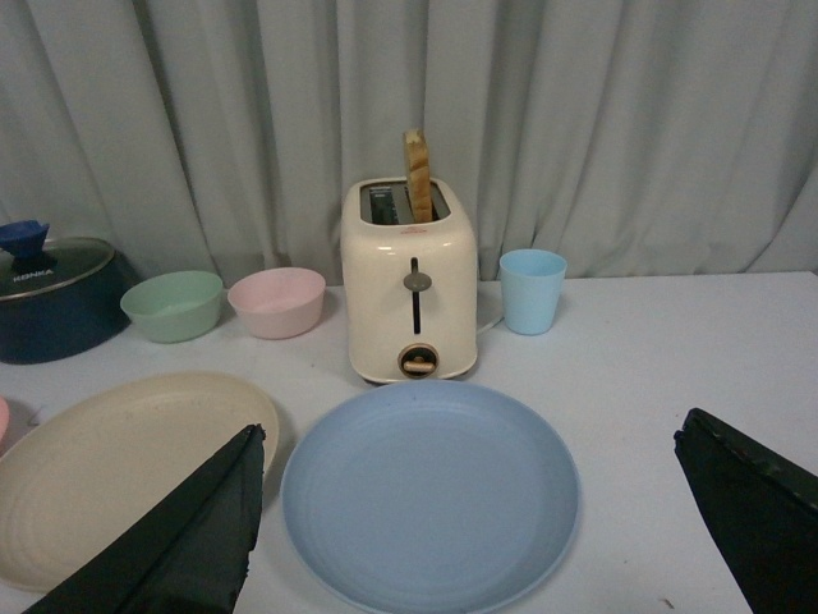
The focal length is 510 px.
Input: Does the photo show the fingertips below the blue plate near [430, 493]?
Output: no
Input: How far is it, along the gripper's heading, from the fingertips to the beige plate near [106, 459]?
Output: 24.0 centimeters
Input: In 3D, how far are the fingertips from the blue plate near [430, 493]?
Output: 32.6 centimeters
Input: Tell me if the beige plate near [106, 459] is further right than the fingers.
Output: no
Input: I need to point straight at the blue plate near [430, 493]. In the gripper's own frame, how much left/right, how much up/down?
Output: right by 0.7 centimeters, down by 25.5 centimeters
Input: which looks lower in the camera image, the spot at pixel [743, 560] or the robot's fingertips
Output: the spot at pixel [743, 560]
